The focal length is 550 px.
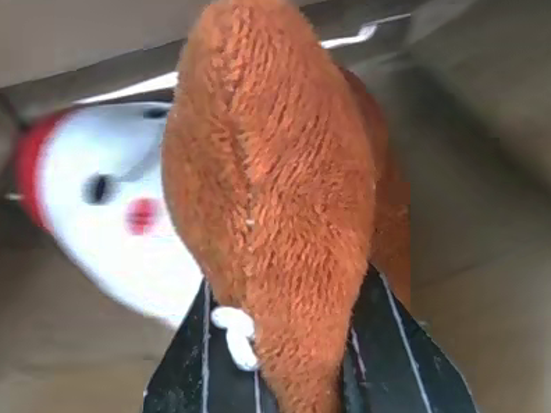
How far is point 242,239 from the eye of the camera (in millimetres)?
68

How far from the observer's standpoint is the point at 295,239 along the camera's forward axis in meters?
0.068

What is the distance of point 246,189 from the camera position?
6.8 centimetres

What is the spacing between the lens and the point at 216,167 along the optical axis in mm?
70

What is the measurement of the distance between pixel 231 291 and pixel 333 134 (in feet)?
0.079

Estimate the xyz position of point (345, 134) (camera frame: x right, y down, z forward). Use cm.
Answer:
(0.9, -1.0, 7.4)

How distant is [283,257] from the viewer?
0.221 feet

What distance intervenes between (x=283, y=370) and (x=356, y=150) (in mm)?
30

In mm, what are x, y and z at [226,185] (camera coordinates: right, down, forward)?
(-6, -3, 69)

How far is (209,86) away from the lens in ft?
0.226

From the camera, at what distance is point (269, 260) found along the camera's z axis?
0.220ft

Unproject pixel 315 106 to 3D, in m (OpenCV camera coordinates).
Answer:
(0.005, -0.013, 0.072)

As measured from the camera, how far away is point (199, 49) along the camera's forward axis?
70 mm

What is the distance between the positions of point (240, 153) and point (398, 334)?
30 mm

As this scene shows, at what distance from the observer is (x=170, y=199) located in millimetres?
78

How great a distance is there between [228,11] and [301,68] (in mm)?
12
